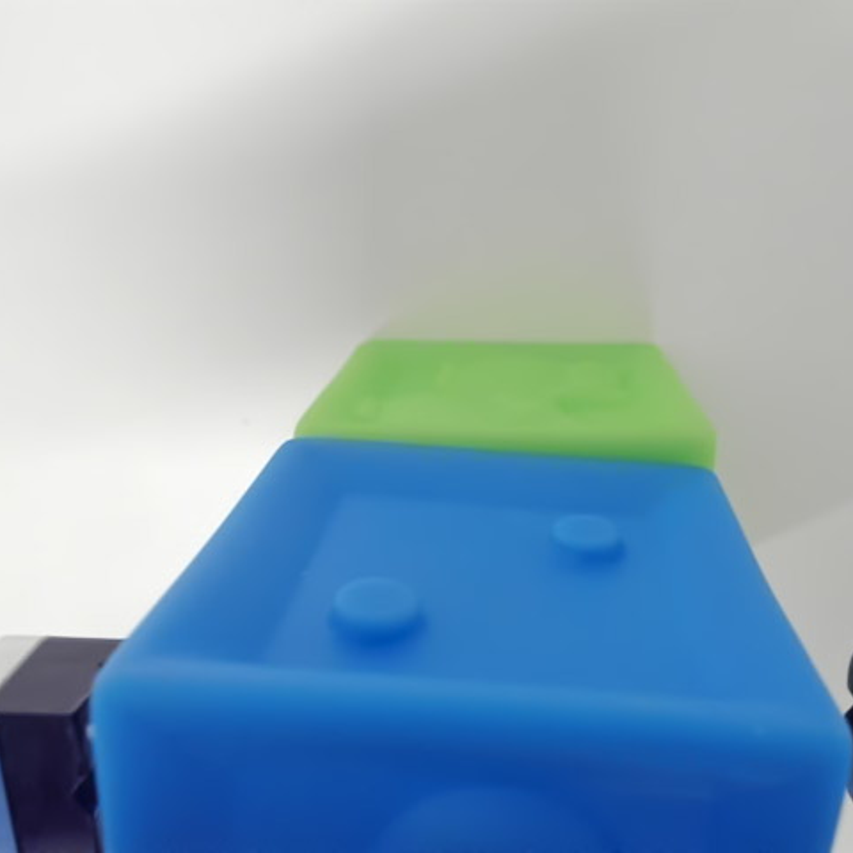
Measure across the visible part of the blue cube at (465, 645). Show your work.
Actual span ≈ 5.3 cm
Edge pixels: (123, 645), (800, 645)
Apparent span = 800 - 123 = 677 px
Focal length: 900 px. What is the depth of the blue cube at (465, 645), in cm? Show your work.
Depth = focal length × actual span / apparent span = 900 × 5.3 / 677 = 7.0 cm
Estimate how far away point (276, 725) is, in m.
0.063
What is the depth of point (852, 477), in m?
0.169
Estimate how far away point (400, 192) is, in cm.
15.4
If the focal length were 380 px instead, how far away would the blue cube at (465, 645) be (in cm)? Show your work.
Depth = focal length × actual span / apparent span = 380 × 5.3 / 677 = 3.0 cm
